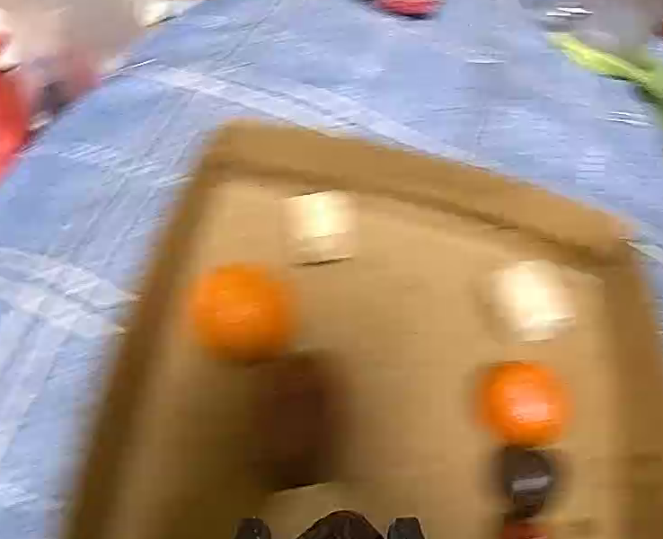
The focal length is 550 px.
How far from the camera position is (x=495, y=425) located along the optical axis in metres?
0.188

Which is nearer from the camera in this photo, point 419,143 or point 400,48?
point 419,143

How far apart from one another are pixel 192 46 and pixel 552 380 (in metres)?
0.278

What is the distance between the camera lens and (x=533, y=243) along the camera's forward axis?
261 millimetres

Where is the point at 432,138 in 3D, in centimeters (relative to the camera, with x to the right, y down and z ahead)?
(5.7, -7.7, 30.9)

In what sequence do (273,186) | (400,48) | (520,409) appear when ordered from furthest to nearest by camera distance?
(400,48)
(273,186)
(520,409)

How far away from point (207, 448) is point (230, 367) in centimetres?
3.2

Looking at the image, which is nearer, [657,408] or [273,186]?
[657,408]

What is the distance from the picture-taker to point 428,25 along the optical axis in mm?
414

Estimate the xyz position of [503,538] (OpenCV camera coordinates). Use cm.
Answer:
(5.8, 8.7, 16.1)

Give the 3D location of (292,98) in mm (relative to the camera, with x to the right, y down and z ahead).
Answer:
(-21, -96, 298)

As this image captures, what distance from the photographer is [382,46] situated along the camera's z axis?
1.222 ft

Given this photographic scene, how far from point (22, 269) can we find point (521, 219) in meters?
0.221

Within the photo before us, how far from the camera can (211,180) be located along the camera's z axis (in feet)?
0.771

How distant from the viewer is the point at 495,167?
0.311 meters

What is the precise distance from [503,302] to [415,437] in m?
0.071

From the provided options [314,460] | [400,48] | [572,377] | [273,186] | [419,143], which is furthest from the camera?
[400,48]

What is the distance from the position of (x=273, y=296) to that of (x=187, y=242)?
52mm

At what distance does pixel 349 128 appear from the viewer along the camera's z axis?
0.297m

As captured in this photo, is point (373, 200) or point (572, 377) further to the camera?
point (373, 200)

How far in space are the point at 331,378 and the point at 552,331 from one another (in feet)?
0.339

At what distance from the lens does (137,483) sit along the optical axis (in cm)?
16.1

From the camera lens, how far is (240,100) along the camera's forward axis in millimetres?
290
